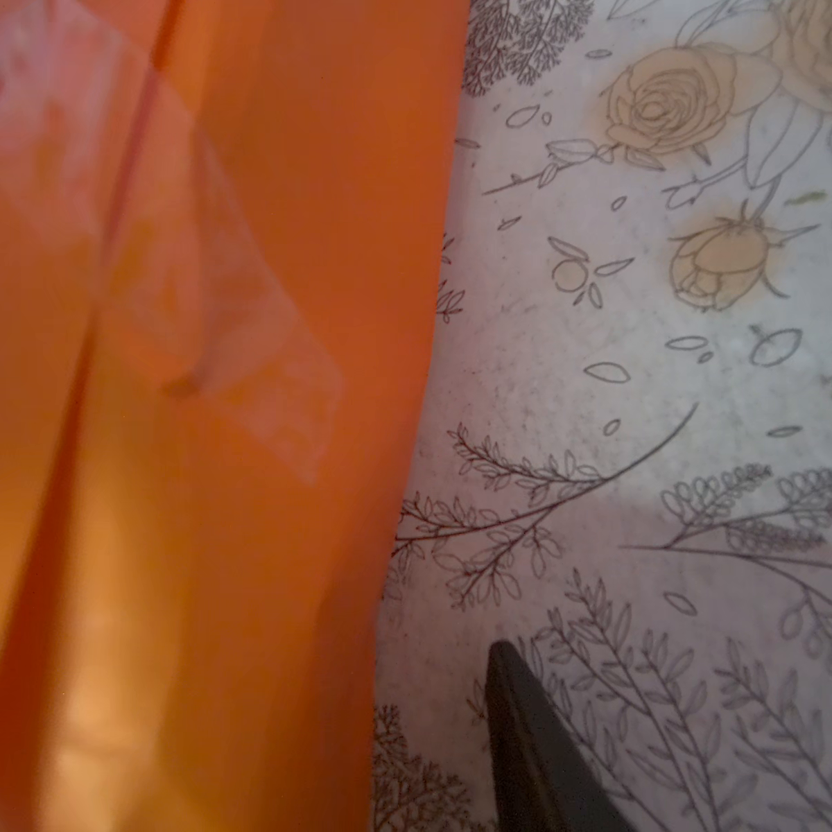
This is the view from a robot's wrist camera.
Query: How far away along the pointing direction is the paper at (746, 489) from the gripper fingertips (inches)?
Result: To be level with the paper at (746, 489), the gripper must still advance 0.5 in.
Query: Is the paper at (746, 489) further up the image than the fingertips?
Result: Yes.
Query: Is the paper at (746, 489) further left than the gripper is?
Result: No.
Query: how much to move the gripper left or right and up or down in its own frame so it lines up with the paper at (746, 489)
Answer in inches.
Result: To line the gripper up with the paper at (746, 489) in its own frame, it should move 2.5 in to the right and 1.3 in up.
